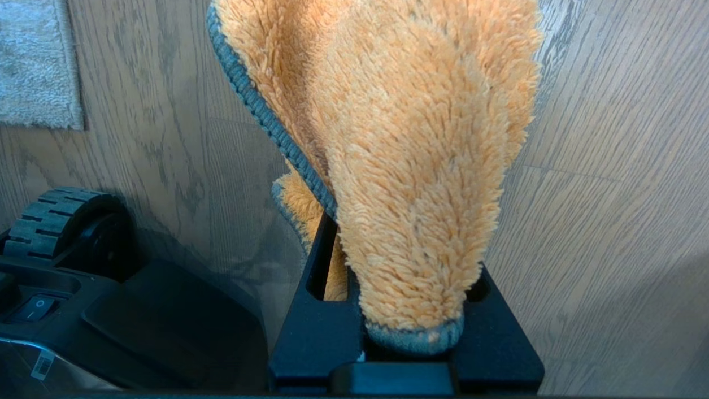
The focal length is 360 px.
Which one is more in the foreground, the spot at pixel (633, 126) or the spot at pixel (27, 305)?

the spot at pixel (27, 305)

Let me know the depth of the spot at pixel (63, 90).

It's roughly 40.2cm from the lens.

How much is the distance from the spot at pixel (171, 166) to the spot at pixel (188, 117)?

I get 7.1cm.

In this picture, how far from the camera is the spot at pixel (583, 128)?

37.7cm from the camera.

